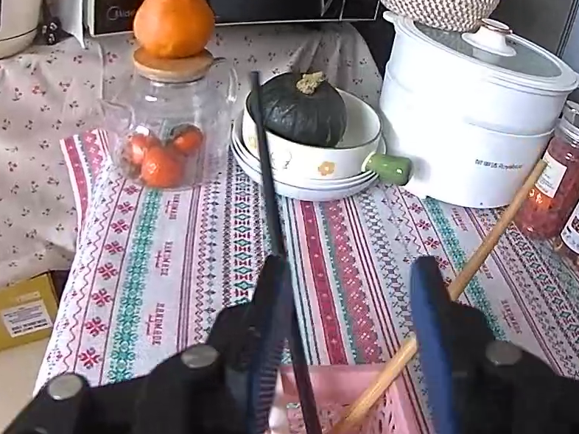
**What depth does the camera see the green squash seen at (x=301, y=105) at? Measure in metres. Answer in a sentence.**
The camera is separated from the green squash seen at (x=301, y=105) by 0.447 metres.

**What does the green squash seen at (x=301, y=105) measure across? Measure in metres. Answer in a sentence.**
The real width of the green squash seen at (x=301, y=105) is roughly 0.086 metres.

